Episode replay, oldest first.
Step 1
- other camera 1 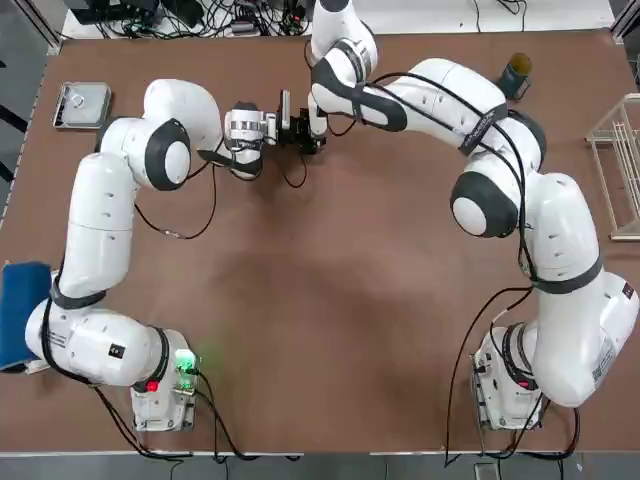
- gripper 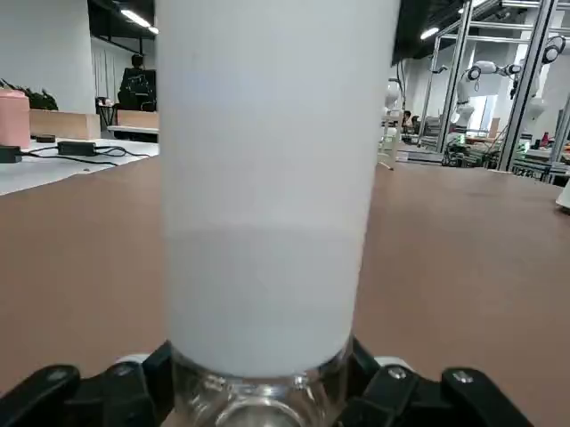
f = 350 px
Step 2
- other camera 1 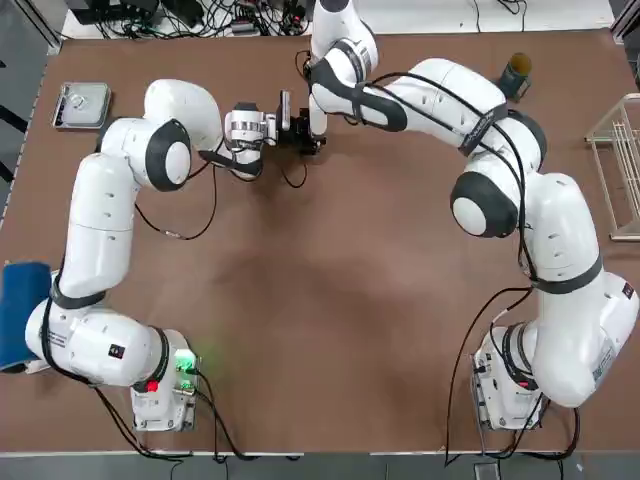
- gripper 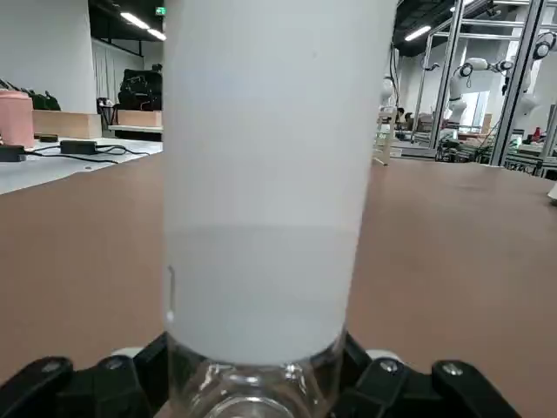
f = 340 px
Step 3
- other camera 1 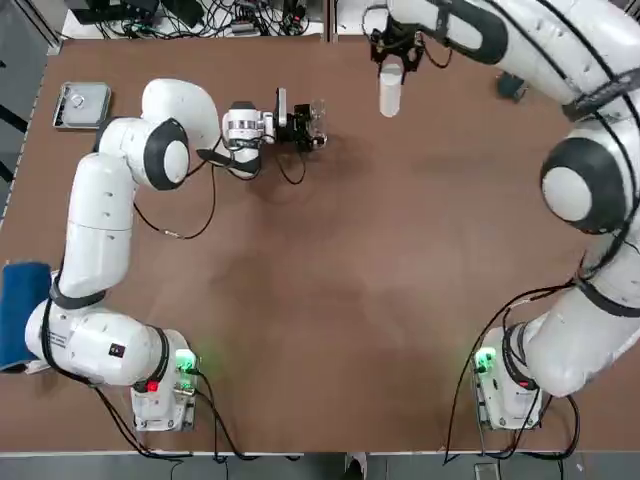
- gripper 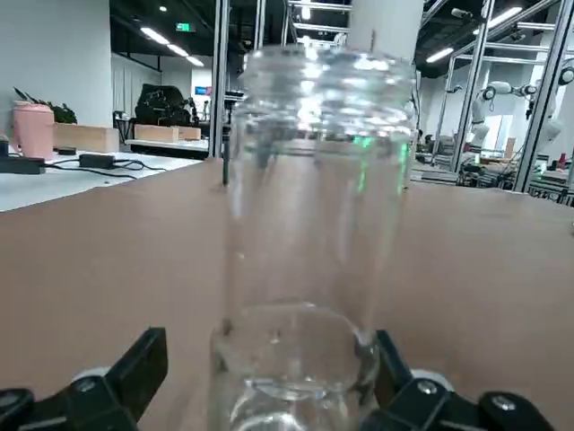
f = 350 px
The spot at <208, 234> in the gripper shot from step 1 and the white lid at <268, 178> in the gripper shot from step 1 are 21 mm apart.
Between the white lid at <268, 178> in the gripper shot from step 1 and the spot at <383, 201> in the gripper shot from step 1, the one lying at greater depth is the spot at <383, 201> in the gripper shot from step 1.
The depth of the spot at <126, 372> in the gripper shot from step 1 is 104 mm.
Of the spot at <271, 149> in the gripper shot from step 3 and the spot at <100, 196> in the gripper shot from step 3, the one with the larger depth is the spot at <100, 196> in the gripper shot from step 3.
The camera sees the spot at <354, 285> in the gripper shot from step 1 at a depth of 105 mm.
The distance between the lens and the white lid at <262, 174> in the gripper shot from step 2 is 81 mm.
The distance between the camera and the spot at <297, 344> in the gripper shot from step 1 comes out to 97 mm.
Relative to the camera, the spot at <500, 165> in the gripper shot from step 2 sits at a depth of 1299 mm.
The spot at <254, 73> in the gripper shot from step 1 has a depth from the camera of 75 mm.
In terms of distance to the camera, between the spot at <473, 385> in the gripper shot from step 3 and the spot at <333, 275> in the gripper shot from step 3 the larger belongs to the spot at <473, 385> in the gripper shot from step 3.
